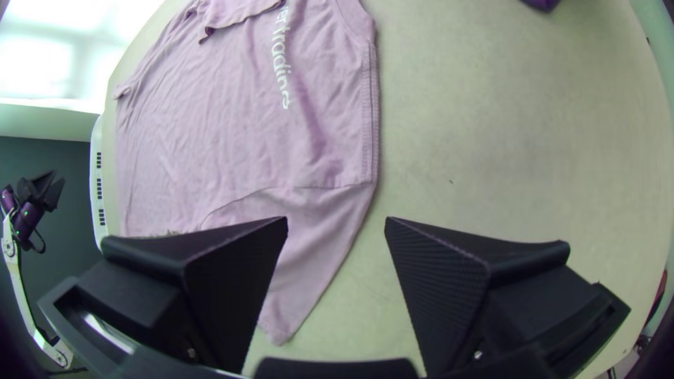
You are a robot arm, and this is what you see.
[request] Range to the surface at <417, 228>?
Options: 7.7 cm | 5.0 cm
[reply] 7.7 cm
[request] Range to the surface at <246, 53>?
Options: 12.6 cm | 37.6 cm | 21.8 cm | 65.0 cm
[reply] 21.8 cm
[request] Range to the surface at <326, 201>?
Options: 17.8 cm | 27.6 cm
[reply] 17.8 cm
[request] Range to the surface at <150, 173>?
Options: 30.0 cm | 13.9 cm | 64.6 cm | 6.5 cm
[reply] 30.0 cm
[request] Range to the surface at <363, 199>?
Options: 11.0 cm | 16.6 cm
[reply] 16.6 cm
